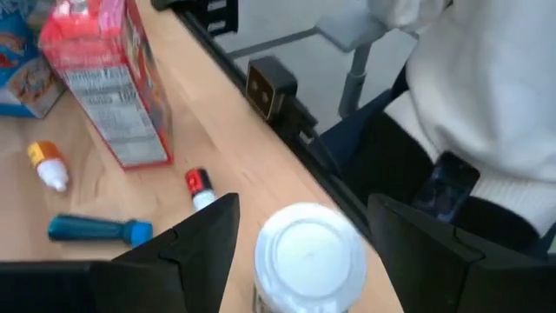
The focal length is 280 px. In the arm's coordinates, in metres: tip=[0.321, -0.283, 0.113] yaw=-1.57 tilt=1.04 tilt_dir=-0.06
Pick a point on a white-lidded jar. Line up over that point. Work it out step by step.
White-lidded jar: at (310, 257)
Where the gripper would land: (303, 217)
Gap right in the image ≈ 0.002 m
Gap up in the image ≈ -0.015 m
Image right, in the arm's axes = (cos(yaw), sin(yaw)) = (cos(-1.57), sin(-1.57)) = (0.001, -1.000)
Image up, in the arm's axes = (-sin(yaw), cos(yaw)) = (1.000, 0.001)
Move = gap right × image right + gap up × image up = 0.002 × (0.001, -1.000) + (-0.015) × (1.000, 0.001) = (-0.015, -0.002) m
Target = tip + move = (0.321, -0.283) + (-0.015, -0.002) = (0.306, -0.285) m
Distance to move = √((-0.015)² + (-0.002)²) = 0.015 m
Lined up already (within 0.02 m)? 0.015 < 0.02, so yes
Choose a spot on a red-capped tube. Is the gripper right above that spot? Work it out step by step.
Red-capped tube: at (201, 184)
Where the gripper would land: (303, 217)
Gap right in the image ≈ -0.065 m
Gap up in the image ≈ 0.070 m
Image right, in the arm's axes = (cos(yaw), sin(yaw)) = (cos(-1.57), sin(-1.57)) = (0.001, -1.000)
Image up, in the arm's axes = (-sin(yaw), cos(yaw)) = (1.000, 0.001)
Move = gap right × image right + gap up × image up = -0.065 × (0.001, -1.000) + 0.070 × (1.000, 0.001) = (0.070, 0.065) m
Target = tip + move = (0.321, -0.283) + (0.070, 0.065) = (0.391, -0.218) m
Distance to move = √(0.070² + 0.065²) = 0.096 m
Lined up (within 0.02 m)? 0.096 ≥ 0.02, so no
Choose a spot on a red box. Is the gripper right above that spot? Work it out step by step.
Red box: at (109, 83)
Where the gripper would land: (303, 217)
Gap right in the image ≈ -0.112 m
Gap up in the image ≈ 0.086 m
Image right, in the arm's axes = (cos(yaw), sin(yaw)) = (cos(-1.57), sin(-1.57)) = (0.001, -1.000)
Image up, in the arm's axes = (-sin(yaw), cos(yaw)) = (1.000, 0.001)
Move = gap right × image right + gap up × image up = -0.112 × (0.001, -1.000) + 0.086 × (1.000, 0.001) = (0.086, 0.112) m
Target = tip + move = (0.321, -0.283) + (0.086, 0.112) = (0.407, -0.171) m
Distance to move = √(0.086² + 0.112²) = 0.141 m
Lined up (within 0.02 m)? 0.141 ≥ 0.02, so no
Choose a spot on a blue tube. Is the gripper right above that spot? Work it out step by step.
Blue tube: at (98, 229)
Where the gripper would land: (303, 217)
Gap right in the image ≈ -0.129 m
Gap up in the image ≈ 0.031 m, after correcting for the viewing angle (in raw pixels, the point is below the landing spot)
Image right, in the arm's axes = (cos(yaw), sin(yaw)) = (cos(-1.57), sin(-1.57)) = (0.001, -1.000)
Image up, in the arm's axes = (-sin(yaw), cos(yaw)) = (1.000, 0.001)
Move = gap right × image right + gap up × image up = -0.129 × (0.001, -1.000) + 0.031 × (1.000, 0.001) = (0.031, 0.129) m
Target = tip + move = (0.321, -0.283) + (0.031, 0.129) = (0.352, -0.154) m
Distance to move = √(0.031² + 0.129²) = 0.133 m
Lined up (within 0.02 m)? 0.133 ≥ 0.02, so no
